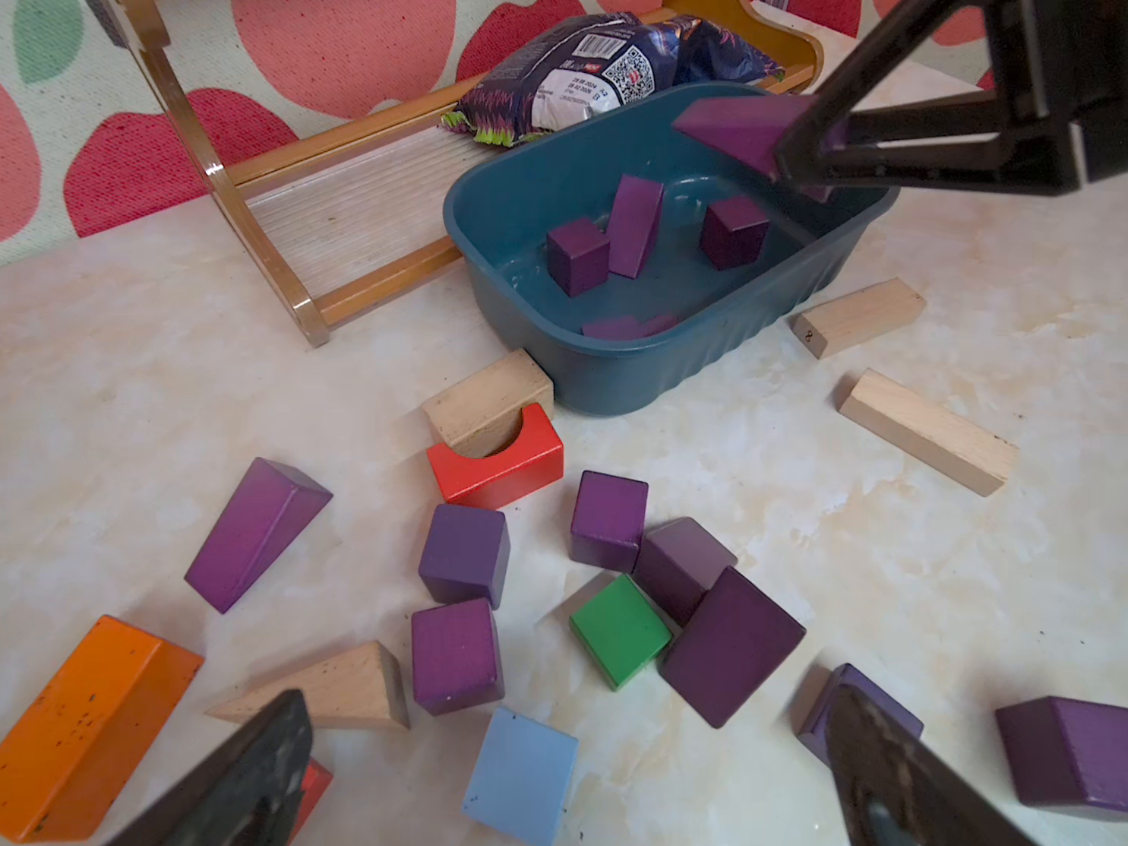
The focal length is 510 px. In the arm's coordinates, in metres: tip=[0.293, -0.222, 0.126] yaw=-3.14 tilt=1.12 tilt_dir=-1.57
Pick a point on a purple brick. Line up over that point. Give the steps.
Purple brick: pixel (279, 498)
Going straight down, the gripper lands at: (564, 761)
Offset right in the picture ≈ -0.126 m
Offset up in the picture ≈ 0.094 m
Picture right, in the arm's axes = (cos(yaw), sin(yaw)) = (cos(-3.14), sin(-3.14)) = (-1.000, -0.002)
Picture up, in the arm's axes = (-sin(yaw), cos(yaw)) = (0.002, -1.000)
Move = offset right * picture right + offset up * picture up = -0.126 * (-1.000, -0.002) + 0.094 * (0.002, -1.000) = (0.126, -0.094) m
Goal = tip + move = (0.293, -0.222) + (0.126, -0.094) = (0.419, -0.316) m
Distance to move = sqrt(0.126^2 + (-0.094)^2) = 0.157 m
Already lined up (within 0.02 m)? 0.157 >= 0.02, so no
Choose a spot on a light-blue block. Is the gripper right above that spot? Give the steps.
Light-blue block: pixel (527, 755)
Going straight down, the gripper lands at: (564, 761)
Offset right in the picture ≈ -0.012 m
Offset up in the picture ≈ 0.001 m
Picture right, in the arm's axes = (cos(yaw), sin(yaw)) = (cos(-3.14), sin(-3.14)) = (-1.000, -0.002)
Picture up, in the arm's axes = (-sin(yaw), cos(yaw)) = (0.002, -1.000)
Move = offset right * picture right + offset up * picture up = -0.012 * (-1.000, -0.002) + 0.001 * (0.002, -1.000) = (0.012, -0.001) m
Goal = tip + move = (0.293, -0.222) + (0.012, -0.001) = (0.305, -0.223) m
Distance to move = sqrt(0.012^2 + (-0.001)^2) = 0.012 m
Lined up (within 0.02 m)? 0.012 < 0.02, so yes
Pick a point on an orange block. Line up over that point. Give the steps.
Orange block: pixel (46, 786)
Going straight down, the gripper lands at: (564, 761)
Offset right in the picture ≈ -0.165 m
Offset up in the picture ≈ -0.007 m
Picture right, in the arm's axes = (cos(yaw), sin(yaw)) = (cos(-3.14), sin(-3.14)) = (-1.000, -0.002)
Picture up, in the arm's axes = (-sin(yaw), cos(yaw)) = (0.002, -1.000)
Move = offset right * picture right + offset up * picture up = -0.165 * (-1.000, -0.002) + (-0.007) * (0.002, -1.000) = (0.165, 0.007) m
Goal = tip + move = (0.293, -0.222) + (0.165, 0.007) = (0.458, -0.215) m
Distance to move = sqrt(0.165^2 + 0.007^2) = 0.165 m
Already lined up (within 0.02 m)? 0.165 >= 0.02, so no
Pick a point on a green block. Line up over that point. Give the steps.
Green block: pixel (624, 634)
Going straight down, the gripper lands at: (564, 761)
Offset right in the picture ≈ 0.024 m
Offset up in the picture ≈ 0.040 m
Picture right, in the arm's axes = (cos(yaw), sin(yaw)) = (cos(-3.14), sin(-3.14)) = (-1.000, -0.002)
Picture up, in the arm's axes = (-sin(yaw), cos(yaw)) = (0.002, -1.000)
Move = offset right * picture right + offset up * picture up = 0.024 * (-1.000, -0.002) + 0.040 * (0.002, -1.000) = (-0.024, -0.040) m
Goal = tip + move = (0.293, -0.222) + (-0.024, -0.040) = (0.269, -0.262) m
Distance to move = sqrt((-0.024)^2 + (-0.040)^2) = 0.047 m
Already lined up (within 0.02 m)? 0.047 >= 0.02, so no
